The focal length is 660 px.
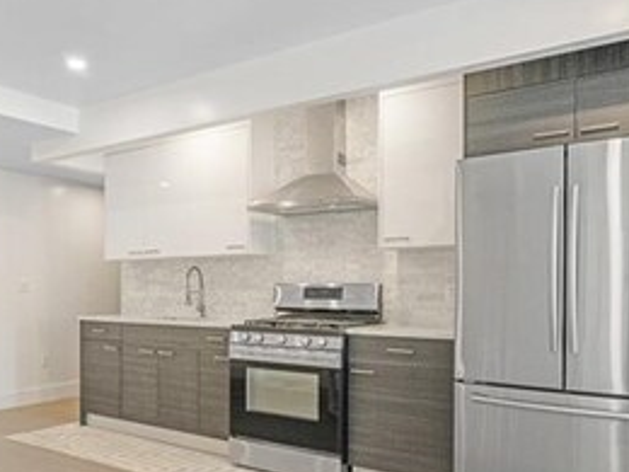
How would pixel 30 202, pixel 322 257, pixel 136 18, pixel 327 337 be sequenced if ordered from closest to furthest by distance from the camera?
pixel 136 18
pixel 327 337
pixel 322 257
pixel 30 202

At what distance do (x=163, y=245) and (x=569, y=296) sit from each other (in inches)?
123

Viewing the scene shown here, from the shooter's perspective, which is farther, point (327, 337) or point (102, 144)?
point (102, 144)

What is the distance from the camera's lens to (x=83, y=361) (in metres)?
5.52

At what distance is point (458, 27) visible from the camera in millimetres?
3728

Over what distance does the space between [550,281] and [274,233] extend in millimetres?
2324

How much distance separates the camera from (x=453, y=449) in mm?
3754

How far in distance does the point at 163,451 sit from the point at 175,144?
8.10 feet

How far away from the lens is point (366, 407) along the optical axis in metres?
4.11

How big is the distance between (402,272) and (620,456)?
6.02ft

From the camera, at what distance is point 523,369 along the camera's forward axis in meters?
3.47

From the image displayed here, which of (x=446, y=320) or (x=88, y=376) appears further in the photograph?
(x=88, y=376)

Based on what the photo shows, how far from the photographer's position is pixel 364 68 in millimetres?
3980

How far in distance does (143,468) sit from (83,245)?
3.71m

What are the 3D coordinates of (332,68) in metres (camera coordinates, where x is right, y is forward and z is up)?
(0.05, 4.08, 0.95)

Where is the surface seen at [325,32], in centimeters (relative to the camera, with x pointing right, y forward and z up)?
(1, 403, 114)

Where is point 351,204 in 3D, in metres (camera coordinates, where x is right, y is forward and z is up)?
(0.20, 4.69, 0.19)

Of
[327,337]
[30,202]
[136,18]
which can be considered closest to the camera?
[136,18]

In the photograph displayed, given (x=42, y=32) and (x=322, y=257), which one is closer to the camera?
(x=42, y=32)

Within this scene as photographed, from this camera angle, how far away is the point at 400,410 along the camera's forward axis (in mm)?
4015

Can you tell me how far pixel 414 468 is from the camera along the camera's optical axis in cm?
395

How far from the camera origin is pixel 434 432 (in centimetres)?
391

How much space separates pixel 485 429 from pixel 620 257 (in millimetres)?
1013
